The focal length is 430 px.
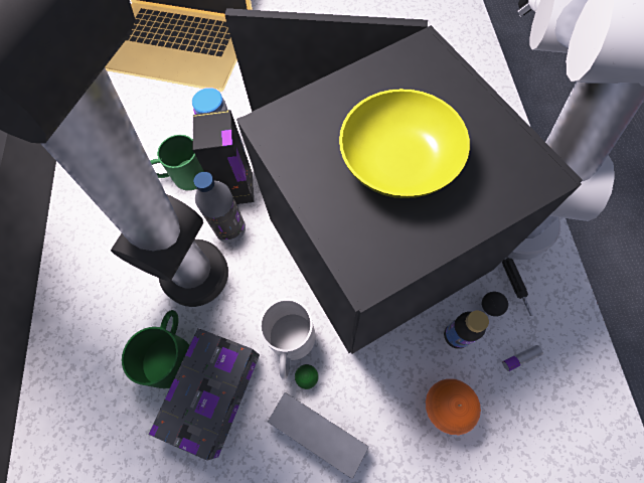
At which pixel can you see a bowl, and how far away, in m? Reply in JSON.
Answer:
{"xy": [404, 143], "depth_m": 0.532}

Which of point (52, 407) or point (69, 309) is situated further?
point (69, 309)

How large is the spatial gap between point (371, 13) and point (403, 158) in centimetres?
70.4

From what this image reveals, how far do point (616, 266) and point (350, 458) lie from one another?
4.396 ft

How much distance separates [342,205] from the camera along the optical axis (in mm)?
505

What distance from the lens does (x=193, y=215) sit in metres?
0.621

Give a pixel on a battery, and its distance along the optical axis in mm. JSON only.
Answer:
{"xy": [522, 357], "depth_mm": 711}

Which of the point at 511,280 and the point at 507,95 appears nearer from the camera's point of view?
the point at 511,280

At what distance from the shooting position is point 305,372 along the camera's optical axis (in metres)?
0.691

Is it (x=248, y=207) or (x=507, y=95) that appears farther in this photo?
(x=507, y=95)

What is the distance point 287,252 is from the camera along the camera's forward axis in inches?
32.15

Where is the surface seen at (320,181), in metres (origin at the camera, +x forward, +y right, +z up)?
(0.519, -0.002, 0.073)

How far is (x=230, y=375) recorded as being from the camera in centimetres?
66.6

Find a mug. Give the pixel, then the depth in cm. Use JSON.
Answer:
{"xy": [288, 331], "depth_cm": 75.3}

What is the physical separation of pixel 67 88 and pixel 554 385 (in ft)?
2.548

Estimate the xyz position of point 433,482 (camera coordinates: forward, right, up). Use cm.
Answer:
(66.1, 17.1, -37.1)

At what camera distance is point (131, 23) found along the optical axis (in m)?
0.288

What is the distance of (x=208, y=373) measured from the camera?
668mm

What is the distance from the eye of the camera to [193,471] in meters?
0.676

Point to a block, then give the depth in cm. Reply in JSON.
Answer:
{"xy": [318, 435], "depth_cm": 65.5}

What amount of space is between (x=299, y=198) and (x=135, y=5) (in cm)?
91.6
